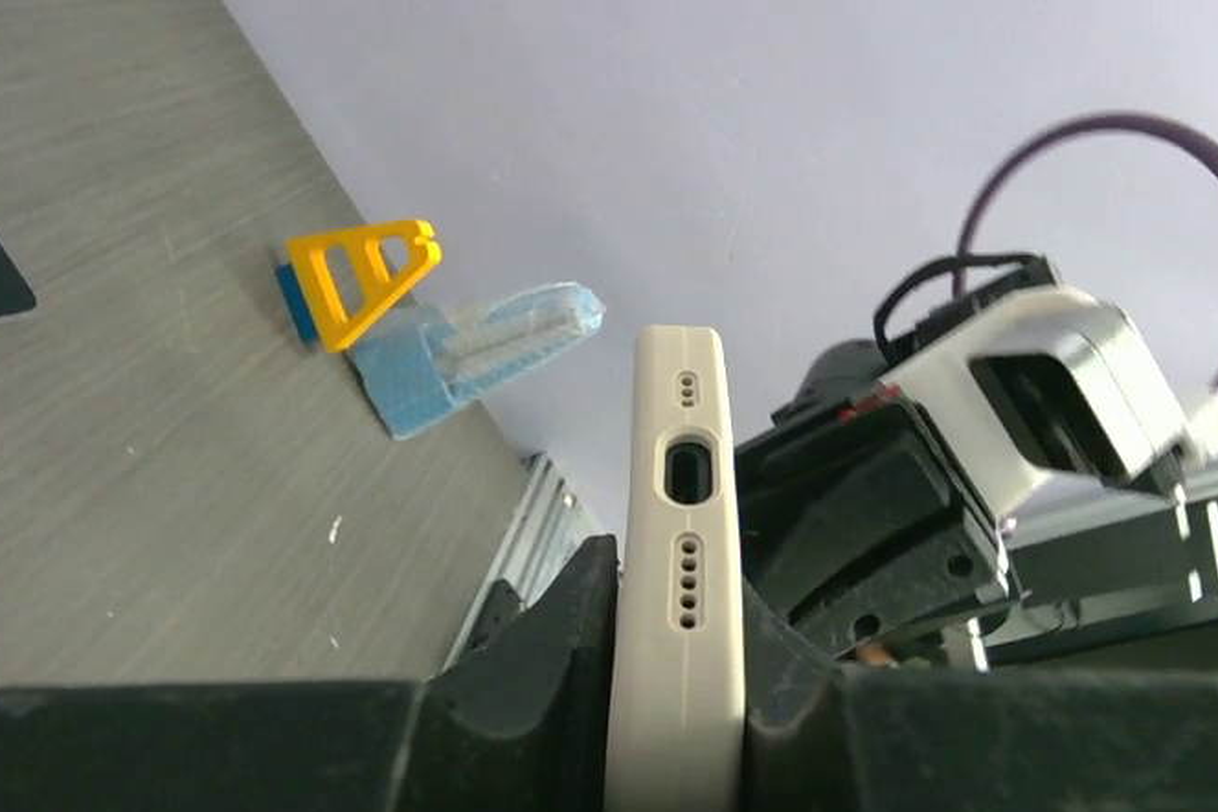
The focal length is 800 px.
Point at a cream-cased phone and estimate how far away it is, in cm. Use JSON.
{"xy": [678, 678], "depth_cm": 8.0}
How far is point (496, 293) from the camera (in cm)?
86.0
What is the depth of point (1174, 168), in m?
0.717
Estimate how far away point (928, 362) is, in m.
0.255
